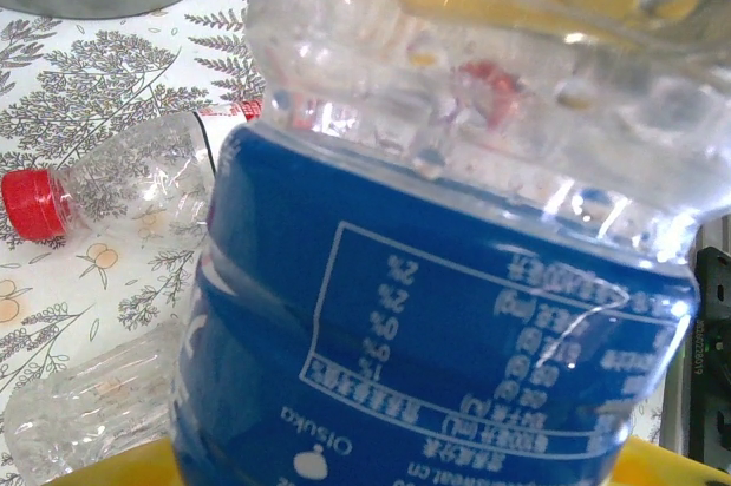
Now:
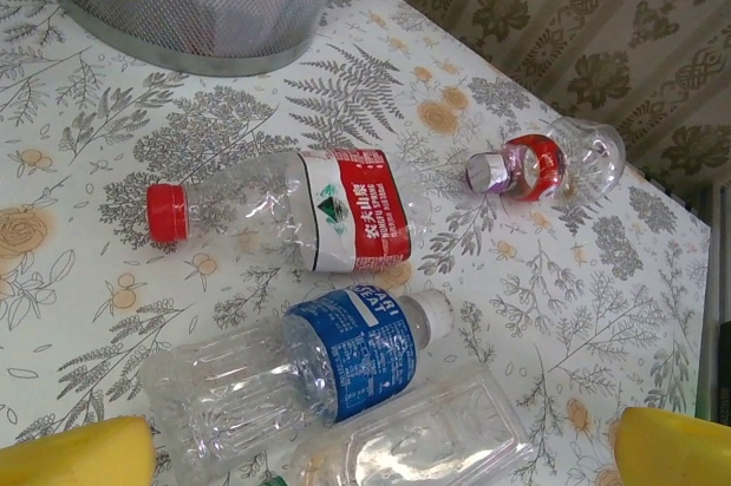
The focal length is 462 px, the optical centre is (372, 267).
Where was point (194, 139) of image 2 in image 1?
[76, 103]
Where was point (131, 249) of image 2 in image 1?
[8, 249]
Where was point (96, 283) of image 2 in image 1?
out of view
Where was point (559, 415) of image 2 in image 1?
hidden
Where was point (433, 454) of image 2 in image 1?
hidden
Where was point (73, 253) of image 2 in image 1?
out of view
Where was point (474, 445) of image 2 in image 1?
hidden
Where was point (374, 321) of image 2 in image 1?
hidden
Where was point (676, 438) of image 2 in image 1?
on the gripper
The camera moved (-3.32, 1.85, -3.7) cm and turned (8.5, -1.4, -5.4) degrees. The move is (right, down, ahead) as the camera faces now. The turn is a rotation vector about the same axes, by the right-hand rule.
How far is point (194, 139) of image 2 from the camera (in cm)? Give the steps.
Match in image 1: (76, 103)
Lens distortion: small
With the camera's turn undone = (76, 103) rotated by (-8.5, 1.4, 5.4) degrees = (117, 154)
Parallax in x = 117 - 194 = -77 px
Pixels from centre = 117 - 372 = -255 px
Depth = (focal length · move right - pixels from centre · move ahead) / parallax = (462 · (-3.32) - (-255) · (-3.7)) / (-77) = (-1533.84 - 943.5) / (-77) = -2477.34 / (-77) = 32.2 cm
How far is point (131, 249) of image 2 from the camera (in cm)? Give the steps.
Match in image 1: (8, 249)
Lens distortion: small
With the camera's turn undone = (8, 249) rotated by (-8.5, 1.4, 5.4) degrees = (26, 284)
Parallax in x = 26 - 131 = -105 px
Pixels from centre = 26 - 372 = -346 px
Depth = (focal length · move right - pixels from centre · move ahead) / parallax = (462 · (-3.32) - (-346) · (-3.7)) / (-105) = (-1533.84 - 1280.2) / (-105) = -2814.04 / (-105) = 26.8 cm
